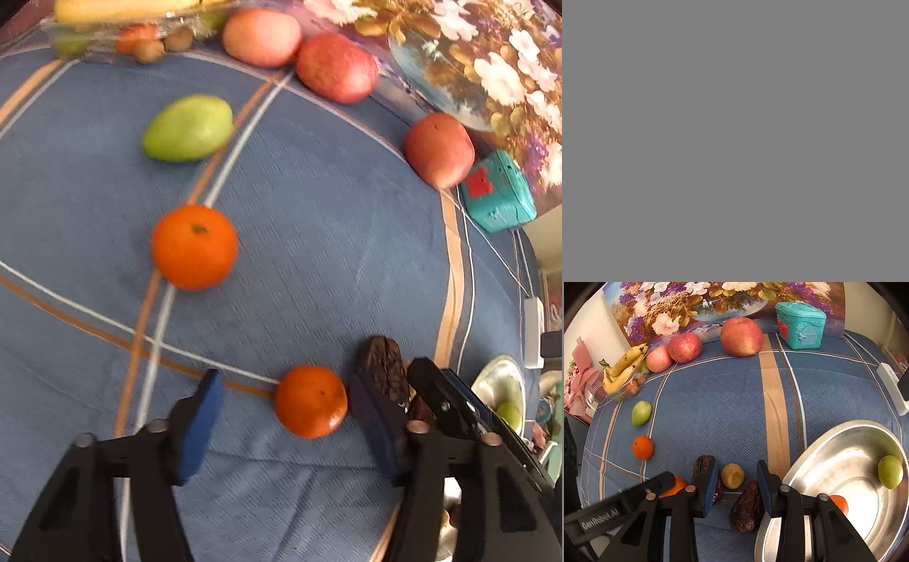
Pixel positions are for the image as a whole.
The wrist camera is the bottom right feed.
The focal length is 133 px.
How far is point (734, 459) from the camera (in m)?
0.150
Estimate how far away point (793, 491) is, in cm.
7.3
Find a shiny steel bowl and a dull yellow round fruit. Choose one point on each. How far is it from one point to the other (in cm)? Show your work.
Shiny steel bowl: pixel (833, 454), depth ≈ 11.5 cm
Dull yellow round fruit: pixel (732, 476), depth ≈ 12.6 cm
Difference across the image ≈ 11.3 cm
Depth difference = 12.6 - 11.5 = 1.1 cm
Straight-line distance = √(difference across the image² + depth difference²) = √(11.3² + 1.1²) = 11.4 cm
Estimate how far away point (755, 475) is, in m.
0.138
